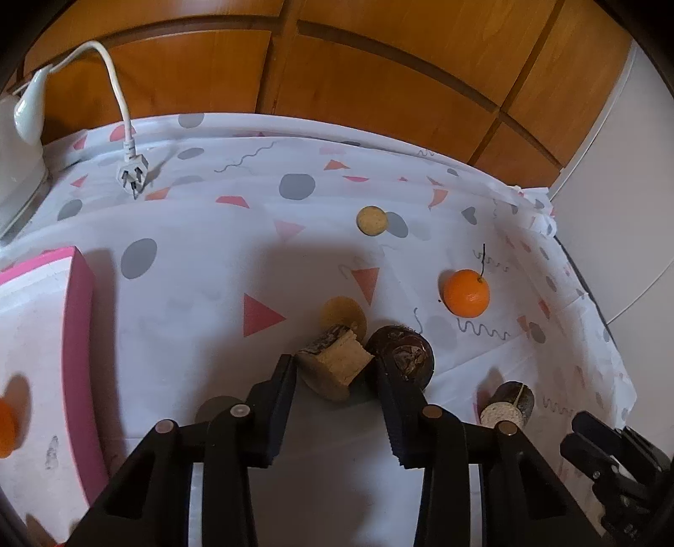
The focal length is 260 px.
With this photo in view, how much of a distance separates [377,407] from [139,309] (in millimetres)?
147

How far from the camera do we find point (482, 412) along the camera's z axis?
145mm

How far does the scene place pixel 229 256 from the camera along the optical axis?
0.16 m

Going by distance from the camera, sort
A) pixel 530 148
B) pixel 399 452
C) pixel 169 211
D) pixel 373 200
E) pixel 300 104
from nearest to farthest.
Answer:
pixel 399 452 < pixel 169 211 < pixel 373 200 < pixel 300 104 < pixel 530 148

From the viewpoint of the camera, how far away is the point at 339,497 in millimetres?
97

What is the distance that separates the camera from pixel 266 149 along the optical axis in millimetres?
246

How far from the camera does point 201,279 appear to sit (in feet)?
0.47

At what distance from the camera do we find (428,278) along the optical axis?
215mm

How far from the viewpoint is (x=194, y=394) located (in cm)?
10.6

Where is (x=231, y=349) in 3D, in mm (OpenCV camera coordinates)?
(-54, 30, 127)

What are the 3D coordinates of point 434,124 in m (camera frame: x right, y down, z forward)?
(0.159, -0.270, 0.329)

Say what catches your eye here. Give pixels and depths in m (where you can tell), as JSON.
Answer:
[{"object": "tan cut fruit chunk", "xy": [335, 364], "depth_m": 0.110}, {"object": "dark round fruit", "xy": [407, 351], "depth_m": 0.135}, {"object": "pink-rimmed tray", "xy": [78, 337]}, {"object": "small yellowish fruit", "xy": [342, 312], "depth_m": 0.140}, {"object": "orange", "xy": [6, 429]}]

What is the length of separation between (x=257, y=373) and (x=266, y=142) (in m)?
0.25

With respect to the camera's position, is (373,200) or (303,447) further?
(373,200)

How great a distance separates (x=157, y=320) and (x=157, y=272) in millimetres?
34

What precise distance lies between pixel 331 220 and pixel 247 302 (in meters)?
0.11

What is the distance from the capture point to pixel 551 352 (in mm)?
219

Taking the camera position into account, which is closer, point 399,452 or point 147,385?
point 399,452
